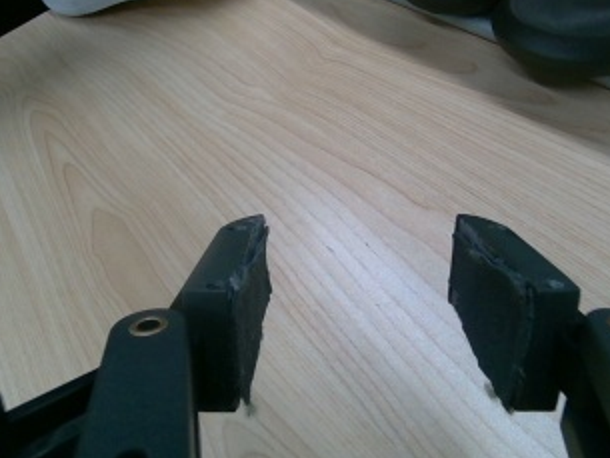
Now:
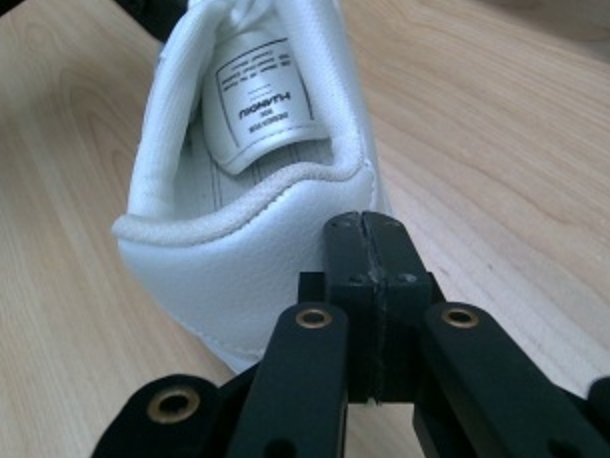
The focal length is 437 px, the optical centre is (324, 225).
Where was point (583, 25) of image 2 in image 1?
[455, 60]
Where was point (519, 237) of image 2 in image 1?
[391, 220]
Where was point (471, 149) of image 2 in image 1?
[361, 155]
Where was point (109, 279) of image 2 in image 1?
[50, 268]
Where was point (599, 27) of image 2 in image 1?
[467, 62]
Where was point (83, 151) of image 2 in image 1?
[37, 164]
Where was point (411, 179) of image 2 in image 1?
[311, 179]
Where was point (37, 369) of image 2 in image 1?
out of view
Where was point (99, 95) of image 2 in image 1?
[56, 117]
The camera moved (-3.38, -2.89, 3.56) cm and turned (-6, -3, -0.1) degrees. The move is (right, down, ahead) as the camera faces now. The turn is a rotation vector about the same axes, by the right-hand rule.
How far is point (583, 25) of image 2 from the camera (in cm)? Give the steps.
Same point in image 1: (455, 60)
Lens distortion: small
Without the rotation = (455, 60) rotated by (6, 3, 0.1) degrees = (488, 2)
Shift in x = 488 - 583 = -95 px
Pixels from centre = 488 - 324 = 164 px
Depth = (focal length × move right - pixels from centre × move ahead) / shift = (437 × (-3.38) - 164 × 3.56) / (-95) = (-1477.06 - 583.84) / (-95) = -2060.9 / (-95) = 21.7 cm
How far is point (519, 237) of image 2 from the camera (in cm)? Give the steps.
Same point in image 1: (391, 220)
Lens distortion: small
Without the rotation = (391, 220) rotated by (6, 3, 0.1) degrees = (415, 174)
Shift in x = 415 - 519 = -104 px
Pixels from centre = 415 - 324 = 91 px
Depth = (focal length × move right - pixels from centre × move ahead) / shift = (437 × (-3.38) - 91 × 3.56) / (-104) = (-1477.06 - 323.96) / (-104) = -1801.02 / (-104) = 17.3 cm
